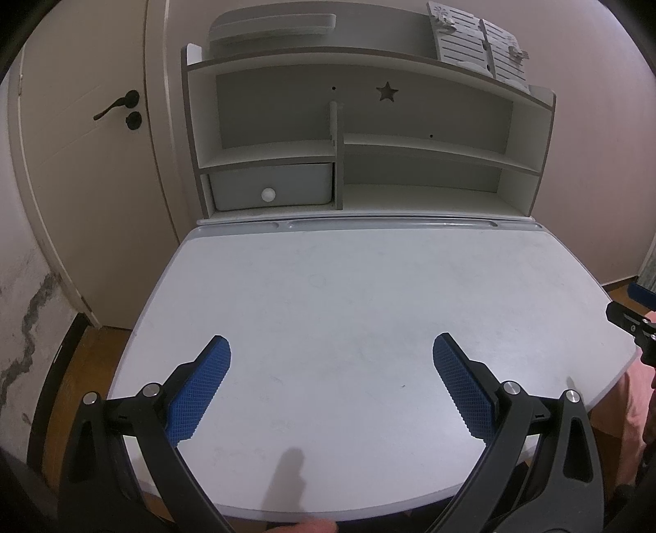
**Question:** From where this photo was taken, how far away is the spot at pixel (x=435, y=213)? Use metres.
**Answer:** 0.455 metres

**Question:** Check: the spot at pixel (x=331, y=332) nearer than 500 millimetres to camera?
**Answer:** yes

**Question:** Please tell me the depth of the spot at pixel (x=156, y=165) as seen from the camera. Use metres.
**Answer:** 0.524 metres

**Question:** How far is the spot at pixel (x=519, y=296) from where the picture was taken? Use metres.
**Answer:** 0.279 metres

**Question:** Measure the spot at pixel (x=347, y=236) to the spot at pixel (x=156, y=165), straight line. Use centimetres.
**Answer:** 56.4 centimetres

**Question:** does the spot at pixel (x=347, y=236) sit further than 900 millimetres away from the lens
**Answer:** no

